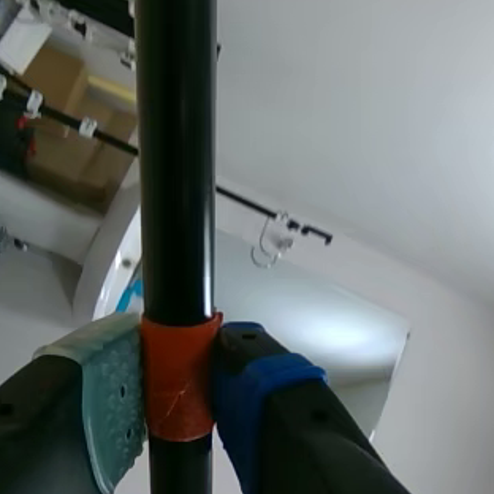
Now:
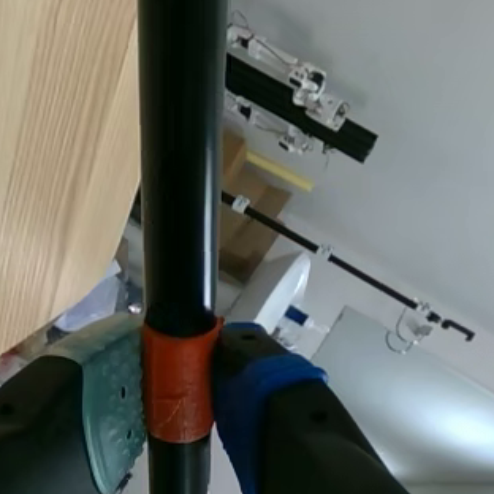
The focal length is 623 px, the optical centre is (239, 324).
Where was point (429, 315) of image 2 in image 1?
[289, 224]
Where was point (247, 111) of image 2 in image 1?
[82, 28]
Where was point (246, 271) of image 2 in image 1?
[104, 201]
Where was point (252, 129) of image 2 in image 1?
[90, 47]
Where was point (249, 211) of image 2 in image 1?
[98, 134]
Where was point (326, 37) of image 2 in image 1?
out of view
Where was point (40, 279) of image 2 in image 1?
out of view
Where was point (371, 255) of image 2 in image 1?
[228, 174]
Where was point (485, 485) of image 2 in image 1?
[355, 382]
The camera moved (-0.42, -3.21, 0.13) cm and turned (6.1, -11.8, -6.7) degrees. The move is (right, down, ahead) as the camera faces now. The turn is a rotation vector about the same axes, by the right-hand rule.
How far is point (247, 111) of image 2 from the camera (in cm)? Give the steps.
Same point in image 1: (82, 28)
Lens distortion: small
Without the rotation = (82, 28) rotated by (-6.1, 11.8, 6.7) degrees = (246, 104)
Disparity in y = 104 - 111 = -7 px, too small to triangulate
Depth by eye ≈ 181.6 cm
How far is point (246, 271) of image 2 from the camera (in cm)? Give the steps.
Same point in image 1: (104, 201)
Lens distortion: small
Without the rotation = (104, 201) rotated by (-6.1, 11.8, 6.7) degrees = (246, 264)
Disparity in y = 264 - 271 = -7 px, too small to triangulate
Depth by eye ≈ 235.1 cm
